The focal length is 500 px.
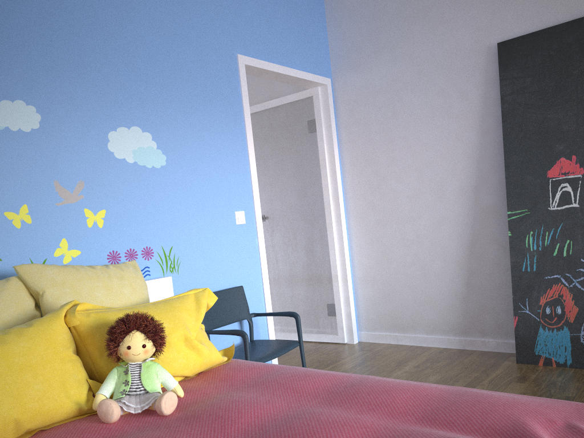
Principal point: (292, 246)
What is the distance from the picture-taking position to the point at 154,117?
2718 mm

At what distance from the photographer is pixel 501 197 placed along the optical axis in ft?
10.9

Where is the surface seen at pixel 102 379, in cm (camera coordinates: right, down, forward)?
(-66, 46, 176)

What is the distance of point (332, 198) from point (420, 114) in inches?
36.4

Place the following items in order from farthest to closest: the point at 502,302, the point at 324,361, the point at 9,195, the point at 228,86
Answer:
the point at 324,361, the point at 502,302, the point at 228,86, the point at 9,195

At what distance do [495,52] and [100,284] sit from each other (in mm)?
2786

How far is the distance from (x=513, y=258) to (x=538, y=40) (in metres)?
1.33

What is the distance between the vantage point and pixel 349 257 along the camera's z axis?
4101mm

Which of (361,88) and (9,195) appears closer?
(9,195)

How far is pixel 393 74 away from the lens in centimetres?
371

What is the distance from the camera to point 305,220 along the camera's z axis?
4.20 metres

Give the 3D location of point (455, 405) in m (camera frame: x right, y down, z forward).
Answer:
(0.45, 0.44, 1.39)

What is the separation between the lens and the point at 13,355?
4.93ft

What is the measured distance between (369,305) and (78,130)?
2.54 meters

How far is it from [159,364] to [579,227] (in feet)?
8.08

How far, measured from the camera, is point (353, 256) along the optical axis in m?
4.09

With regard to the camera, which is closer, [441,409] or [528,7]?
[441,409]

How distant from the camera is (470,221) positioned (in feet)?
11.4

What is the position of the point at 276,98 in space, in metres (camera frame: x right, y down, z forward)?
(-0.14, -1.30, 4.43)

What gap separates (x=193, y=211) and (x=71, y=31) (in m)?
1.07

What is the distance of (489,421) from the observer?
1.27 metres

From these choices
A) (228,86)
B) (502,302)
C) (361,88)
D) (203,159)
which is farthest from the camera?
(361,88)

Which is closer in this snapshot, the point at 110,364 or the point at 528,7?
the point at 110,364
